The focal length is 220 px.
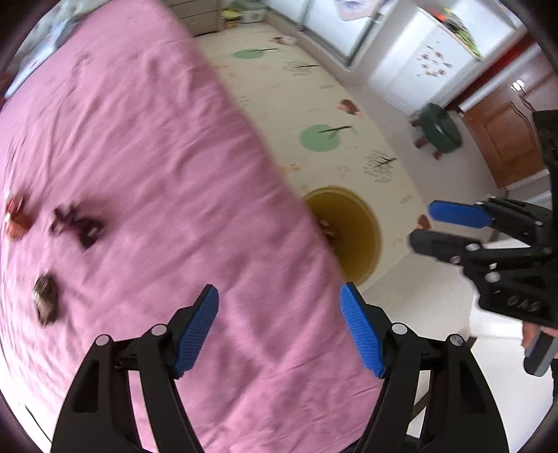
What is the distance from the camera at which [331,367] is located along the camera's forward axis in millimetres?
224

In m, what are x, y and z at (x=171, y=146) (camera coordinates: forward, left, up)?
(0.250, 0.150, 0.119)

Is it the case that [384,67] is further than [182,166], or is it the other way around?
[384,67]

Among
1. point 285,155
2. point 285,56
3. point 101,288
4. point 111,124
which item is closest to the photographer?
point 101,288

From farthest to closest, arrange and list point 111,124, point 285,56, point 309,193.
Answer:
point 285,56
point 309,193
point 111,124

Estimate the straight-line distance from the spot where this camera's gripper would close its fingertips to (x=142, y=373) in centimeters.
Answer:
9.5

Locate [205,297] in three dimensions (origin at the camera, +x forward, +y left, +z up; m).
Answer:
(0.100, 0.038, -0.032)

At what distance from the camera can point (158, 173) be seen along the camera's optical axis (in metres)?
0.240

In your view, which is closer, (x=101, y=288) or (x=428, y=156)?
(x=101, y=288)

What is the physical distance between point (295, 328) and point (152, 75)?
478 millimetres

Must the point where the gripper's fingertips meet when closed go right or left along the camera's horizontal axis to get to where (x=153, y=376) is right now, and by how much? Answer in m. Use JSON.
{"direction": "left", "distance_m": 0.040}

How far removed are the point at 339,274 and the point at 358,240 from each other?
0.420m

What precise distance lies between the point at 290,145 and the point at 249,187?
0.680 metres

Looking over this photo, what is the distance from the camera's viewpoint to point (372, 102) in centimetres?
106.3

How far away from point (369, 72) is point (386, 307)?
1.326m

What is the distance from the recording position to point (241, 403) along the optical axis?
0.197 metres

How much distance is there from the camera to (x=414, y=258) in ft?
2.967

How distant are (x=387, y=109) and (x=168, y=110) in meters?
1.333

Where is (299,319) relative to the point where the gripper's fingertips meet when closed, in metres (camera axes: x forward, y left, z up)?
(0.105, -0.022, -0.066)

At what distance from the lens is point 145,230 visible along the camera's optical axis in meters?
0.222

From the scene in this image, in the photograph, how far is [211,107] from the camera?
0.912 ft

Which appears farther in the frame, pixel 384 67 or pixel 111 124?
pixel 384 67

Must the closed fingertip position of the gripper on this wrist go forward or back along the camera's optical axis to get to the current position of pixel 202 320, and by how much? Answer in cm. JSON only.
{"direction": "back", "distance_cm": 4.0}

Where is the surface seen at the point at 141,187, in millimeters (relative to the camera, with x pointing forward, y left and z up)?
(231, 180, 59)

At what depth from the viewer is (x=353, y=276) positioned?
23.05 inches

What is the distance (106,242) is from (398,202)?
107.4 cm

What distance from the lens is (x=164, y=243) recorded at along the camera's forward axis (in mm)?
224
